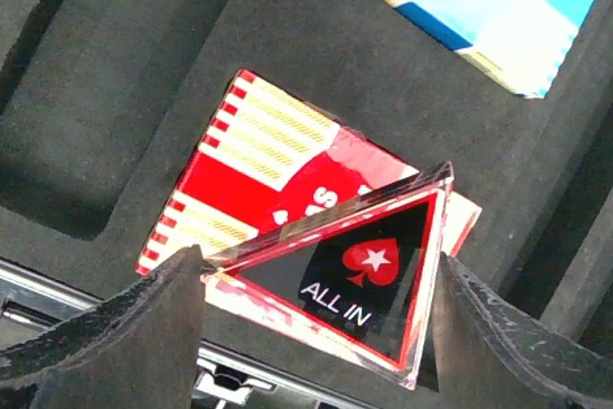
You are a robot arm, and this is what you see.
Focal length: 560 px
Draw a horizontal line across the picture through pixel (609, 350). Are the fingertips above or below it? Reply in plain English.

The fingertips appear above pixel (609, 350) in the picture.

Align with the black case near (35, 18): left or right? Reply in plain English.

I'd say left.

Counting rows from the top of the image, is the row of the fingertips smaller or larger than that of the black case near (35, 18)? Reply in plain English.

The row number is larger for the fingertips.

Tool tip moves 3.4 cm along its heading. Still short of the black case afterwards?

Yes

